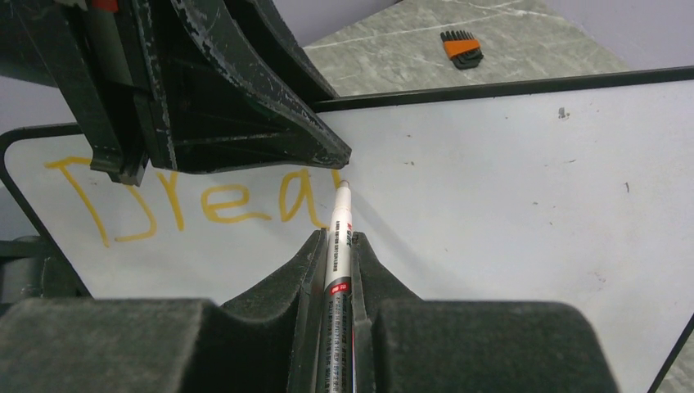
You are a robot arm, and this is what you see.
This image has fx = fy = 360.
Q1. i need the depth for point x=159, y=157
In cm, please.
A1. Somewhere near 14.2 cm.

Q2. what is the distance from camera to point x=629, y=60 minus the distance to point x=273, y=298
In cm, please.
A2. Roughly 41.7 cm farther from the camera.

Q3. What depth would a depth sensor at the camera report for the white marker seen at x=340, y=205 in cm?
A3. Depth: 16.5 cm.

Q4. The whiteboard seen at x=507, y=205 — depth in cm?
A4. Looks like 19.6 cm.

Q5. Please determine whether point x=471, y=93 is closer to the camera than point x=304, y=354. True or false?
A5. false

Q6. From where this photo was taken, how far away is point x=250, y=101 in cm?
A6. Estimated at 13.8 cm.

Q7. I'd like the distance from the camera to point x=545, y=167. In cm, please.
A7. Around 18.3 cm.

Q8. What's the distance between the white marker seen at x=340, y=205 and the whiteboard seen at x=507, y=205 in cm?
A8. It comes to 9.7 cm.

